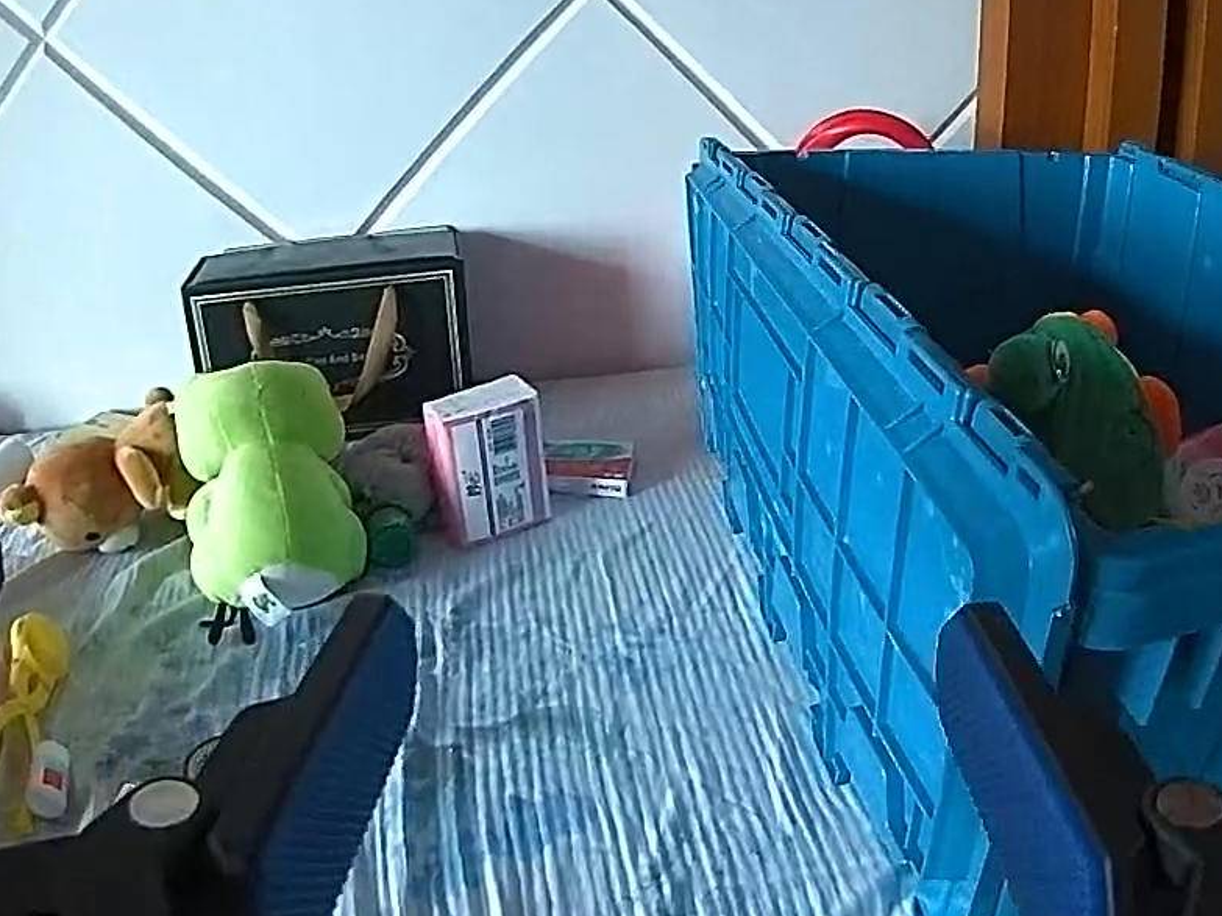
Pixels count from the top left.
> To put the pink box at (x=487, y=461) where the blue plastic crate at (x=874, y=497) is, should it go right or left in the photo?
Right.
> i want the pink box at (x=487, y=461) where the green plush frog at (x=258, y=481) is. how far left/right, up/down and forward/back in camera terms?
Left by 15.8 centimetres, then down by 0.9 centimetres, then back by 9.4 centimetres.
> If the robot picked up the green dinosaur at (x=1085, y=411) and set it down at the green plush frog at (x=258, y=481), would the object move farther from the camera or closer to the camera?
Farther.
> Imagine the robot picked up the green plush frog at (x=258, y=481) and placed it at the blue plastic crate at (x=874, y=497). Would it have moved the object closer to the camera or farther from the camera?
Closer.
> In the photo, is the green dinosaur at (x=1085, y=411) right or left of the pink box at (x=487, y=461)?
Right.
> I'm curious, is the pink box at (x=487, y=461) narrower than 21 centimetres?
Yes.
